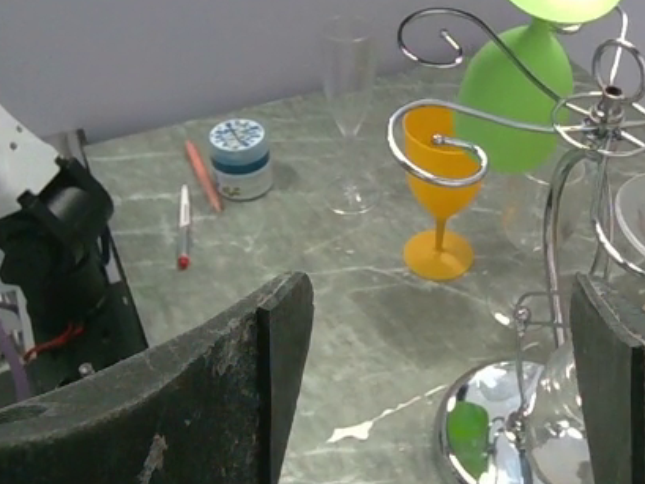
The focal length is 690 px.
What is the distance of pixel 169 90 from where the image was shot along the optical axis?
0.92 m

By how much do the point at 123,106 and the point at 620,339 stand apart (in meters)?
0.88

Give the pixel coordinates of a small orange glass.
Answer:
(439, 197)

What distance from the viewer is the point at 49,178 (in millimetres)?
591

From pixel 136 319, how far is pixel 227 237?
12.8 cm

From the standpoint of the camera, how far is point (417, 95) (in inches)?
37.56

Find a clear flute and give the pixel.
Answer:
(347, 109)

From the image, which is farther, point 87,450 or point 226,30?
point 226,30

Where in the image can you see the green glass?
(513, 101)

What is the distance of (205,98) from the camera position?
3.083ft

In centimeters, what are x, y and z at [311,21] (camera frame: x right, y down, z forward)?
(-1.2, -29.6, 92.2)

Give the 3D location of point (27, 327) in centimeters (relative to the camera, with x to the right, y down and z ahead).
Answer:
(-25.3, 7.3, 67.5)

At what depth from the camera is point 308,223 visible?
30.35 inches

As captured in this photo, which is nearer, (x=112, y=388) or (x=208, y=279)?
(x=112, y=388)

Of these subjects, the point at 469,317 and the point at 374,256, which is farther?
the point at 374,256

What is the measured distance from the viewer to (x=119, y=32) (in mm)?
845

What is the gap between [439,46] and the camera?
3.366 feet

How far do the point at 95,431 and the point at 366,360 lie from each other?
0.57m

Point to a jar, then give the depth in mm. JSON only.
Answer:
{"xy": [240, 156], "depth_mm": 771}

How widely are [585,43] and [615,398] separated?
1020mm

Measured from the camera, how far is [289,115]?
0.93 m

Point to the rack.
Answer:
[600, 117]
